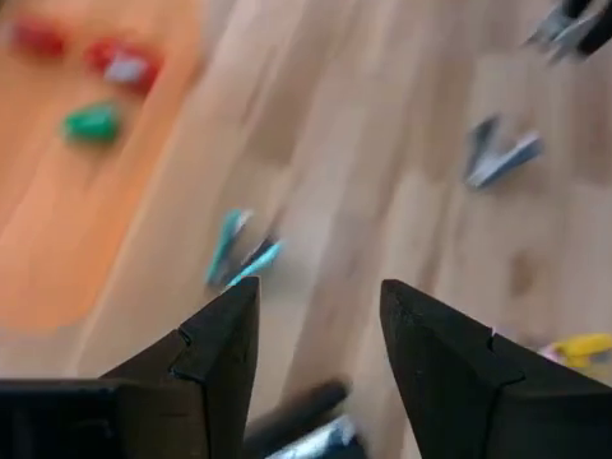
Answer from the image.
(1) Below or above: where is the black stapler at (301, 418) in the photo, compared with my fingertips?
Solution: below
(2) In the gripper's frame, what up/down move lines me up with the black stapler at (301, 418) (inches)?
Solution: down 5.3
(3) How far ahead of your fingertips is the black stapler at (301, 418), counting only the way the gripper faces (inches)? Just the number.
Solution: 3.9
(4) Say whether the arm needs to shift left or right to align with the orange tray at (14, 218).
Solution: left
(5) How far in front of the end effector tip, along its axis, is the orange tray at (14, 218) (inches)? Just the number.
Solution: 7.2
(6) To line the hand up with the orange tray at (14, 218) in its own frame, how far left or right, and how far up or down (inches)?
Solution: left 8.1, down 1.4
